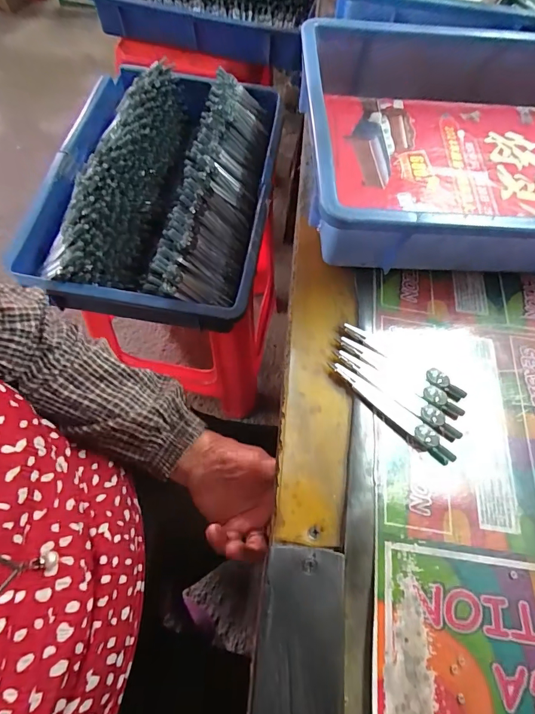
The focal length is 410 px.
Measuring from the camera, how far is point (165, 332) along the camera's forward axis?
1.043 meters

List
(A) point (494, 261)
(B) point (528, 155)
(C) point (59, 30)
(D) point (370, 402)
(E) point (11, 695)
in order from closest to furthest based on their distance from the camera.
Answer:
1. (E) point (11, 695)
2. (D) point (370, 402)
3. (A) point (494, 261)
4. (B) point (528, 155)
5. (C) point (59, 30)

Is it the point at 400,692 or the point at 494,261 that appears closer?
the point at 400,692

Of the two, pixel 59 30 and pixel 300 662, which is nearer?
pixel 300 662

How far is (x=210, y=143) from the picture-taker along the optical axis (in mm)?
541

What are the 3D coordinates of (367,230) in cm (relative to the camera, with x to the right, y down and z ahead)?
(7.5, -9.6, 30.9)

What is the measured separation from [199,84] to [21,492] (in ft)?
2.114

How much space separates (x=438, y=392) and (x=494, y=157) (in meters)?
0.310

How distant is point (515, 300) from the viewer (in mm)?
385

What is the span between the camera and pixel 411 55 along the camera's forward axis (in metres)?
0.447

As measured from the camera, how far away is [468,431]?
320 mm

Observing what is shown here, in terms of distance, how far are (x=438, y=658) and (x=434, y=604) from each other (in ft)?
0.091

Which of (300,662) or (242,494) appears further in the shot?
(242,494)

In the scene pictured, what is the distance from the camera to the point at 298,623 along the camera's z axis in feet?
0.833

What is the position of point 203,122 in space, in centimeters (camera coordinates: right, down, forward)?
(-9.2, -33.4, 57.4)

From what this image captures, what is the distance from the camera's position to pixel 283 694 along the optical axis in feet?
0.792

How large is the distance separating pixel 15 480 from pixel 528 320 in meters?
0.422

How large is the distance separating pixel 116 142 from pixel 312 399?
43.6 centimetres

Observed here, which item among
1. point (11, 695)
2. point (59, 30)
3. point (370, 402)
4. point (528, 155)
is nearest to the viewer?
point (11, 695)

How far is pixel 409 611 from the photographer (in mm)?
267

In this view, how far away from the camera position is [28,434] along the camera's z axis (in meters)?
0.277

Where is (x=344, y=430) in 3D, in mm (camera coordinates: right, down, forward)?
(58, 55, 315)

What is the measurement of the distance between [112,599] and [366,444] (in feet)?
0.742
